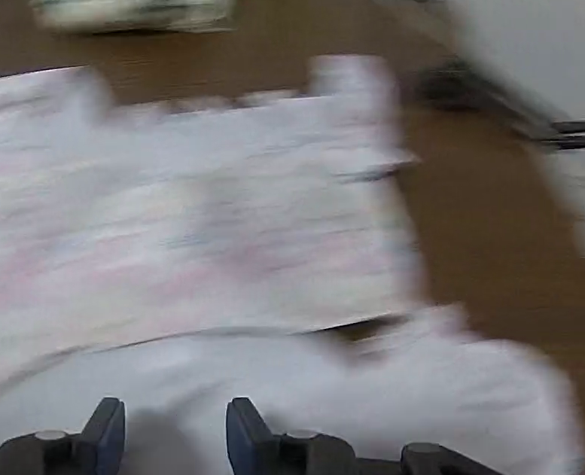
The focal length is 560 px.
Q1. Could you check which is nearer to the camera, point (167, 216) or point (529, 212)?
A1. point (167, 216)

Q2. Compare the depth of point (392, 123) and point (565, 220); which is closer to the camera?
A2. point (565, 220)

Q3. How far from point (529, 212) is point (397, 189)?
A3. about 8.5 centimeters

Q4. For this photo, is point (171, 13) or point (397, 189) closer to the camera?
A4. point (397, 189)

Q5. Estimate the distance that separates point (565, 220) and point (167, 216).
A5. about 23.7 centimeters

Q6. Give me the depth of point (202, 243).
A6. about 26.5 centimeters

